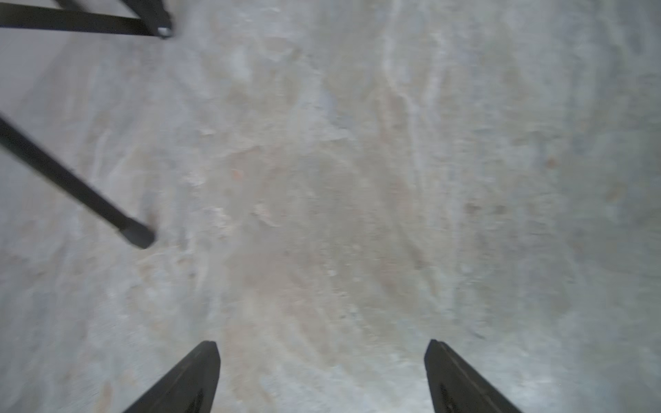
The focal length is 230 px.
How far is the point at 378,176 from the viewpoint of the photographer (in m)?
0.15

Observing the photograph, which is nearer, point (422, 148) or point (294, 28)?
point (422, 148)

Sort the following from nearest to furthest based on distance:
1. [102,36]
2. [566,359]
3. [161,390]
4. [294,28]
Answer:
[161,390] → [566,359] → [294,28] → [102,36]

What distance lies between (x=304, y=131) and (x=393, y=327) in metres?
0.14

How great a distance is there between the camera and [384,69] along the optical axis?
0.16 metres

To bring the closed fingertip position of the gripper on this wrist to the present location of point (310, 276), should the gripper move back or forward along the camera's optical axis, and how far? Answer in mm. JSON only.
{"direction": "forward", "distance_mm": 66}

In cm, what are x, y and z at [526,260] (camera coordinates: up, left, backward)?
(-2.0, -10.9, -12.2)

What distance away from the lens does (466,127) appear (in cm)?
13.8

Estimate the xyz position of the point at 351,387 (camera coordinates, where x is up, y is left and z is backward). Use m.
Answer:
(-0.098, -0.020, -0.144)

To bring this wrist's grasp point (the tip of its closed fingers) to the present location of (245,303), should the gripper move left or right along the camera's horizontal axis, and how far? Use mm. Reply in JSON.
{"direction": "left", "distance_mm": 57}

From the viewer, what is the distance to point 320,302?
0.513 ft

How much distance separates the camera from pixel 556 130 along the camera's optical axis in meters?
0.12

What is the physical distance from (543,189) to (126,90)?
0.37 meters

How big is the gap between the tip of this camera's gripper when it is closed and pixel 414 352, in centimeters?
7.0

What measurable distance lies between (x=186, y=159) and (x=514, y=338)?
26.3 cm

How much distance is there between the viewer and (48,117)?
0.30 meters

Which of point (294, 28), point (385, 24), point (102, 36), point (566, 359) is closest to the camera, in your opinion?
point (566, 359)

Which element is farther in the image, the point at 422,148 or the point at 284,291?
the point at 284,291

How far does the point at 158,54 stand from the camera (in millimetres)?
237

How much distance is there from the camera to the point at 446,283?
13.3cm

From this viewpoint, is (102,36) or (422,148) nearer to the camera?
(422,148)

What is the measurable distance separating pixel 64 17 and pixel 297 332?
25.7 cm

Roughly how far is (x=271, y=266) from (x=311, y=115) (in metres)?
0.11

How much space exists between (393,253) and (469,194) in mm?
54

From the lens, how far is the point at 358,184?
156 millimetres

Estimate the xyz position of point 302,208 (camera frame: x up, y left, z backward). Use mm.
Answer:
(7, 13, -168)

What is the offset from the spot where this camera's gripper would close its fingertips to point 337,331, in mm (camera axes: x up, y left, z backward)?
(-18, -10, -55)
